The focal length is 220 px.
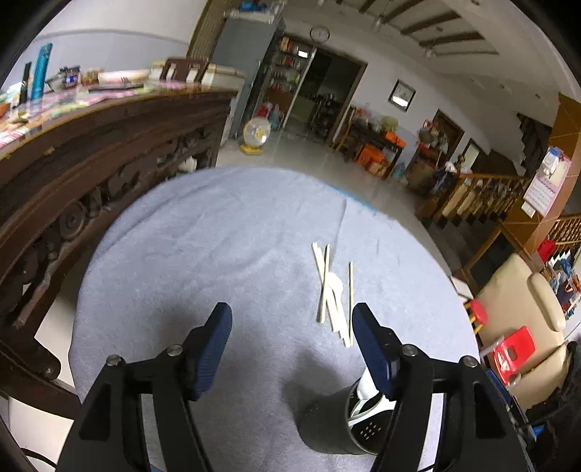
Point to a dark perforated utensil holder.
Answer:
(338, 425)

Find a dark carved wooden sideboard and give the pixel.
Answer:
(91, 153)

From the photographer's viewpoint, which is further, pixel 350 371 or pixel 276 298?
pixel 276 298

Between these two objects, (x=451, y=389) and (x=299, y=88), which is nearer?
(x=451, y=389)

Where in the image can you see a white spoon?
(336,291)

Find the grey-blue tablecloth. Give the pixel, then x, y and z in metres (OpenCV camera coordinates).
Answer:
(218, 254), at (-0.110, 0.009, 0.331)

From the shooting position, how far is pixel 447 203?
2.484 metres

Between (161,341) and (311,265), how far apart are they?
0.880 feet

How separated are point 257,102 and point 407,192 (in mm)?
3140

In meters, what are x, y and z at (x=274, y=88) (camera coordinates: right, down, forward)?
(-0.281, -2.996, 3.376)

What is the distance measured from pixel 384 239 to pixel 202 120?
1.971 feet

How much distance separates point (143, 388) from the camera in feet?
0.188

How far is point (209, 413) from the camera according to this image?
0.557 ft

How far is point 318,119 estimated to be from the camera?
424.1 centimetres

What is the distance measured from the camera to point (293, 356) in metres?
0.254

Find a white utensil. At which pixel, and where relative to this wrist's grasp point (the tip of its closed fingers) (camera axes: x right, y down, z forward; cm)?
(367, 385), offset (6.6, 8.0, 2.4)

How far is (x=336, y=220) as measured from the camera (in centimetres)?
54.6

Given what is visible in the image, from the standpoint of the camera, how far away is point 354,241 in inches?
19.76

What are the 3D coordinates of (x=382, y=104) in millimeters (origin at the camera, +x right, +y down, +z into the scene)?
(1814, -2825, 3389)

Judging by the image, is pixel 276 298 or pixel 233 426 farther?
pixel 276 298

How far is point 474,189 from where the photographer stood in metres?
2.287

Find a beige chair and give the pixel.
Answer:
[517,324]

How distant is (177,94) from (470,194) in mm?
3498
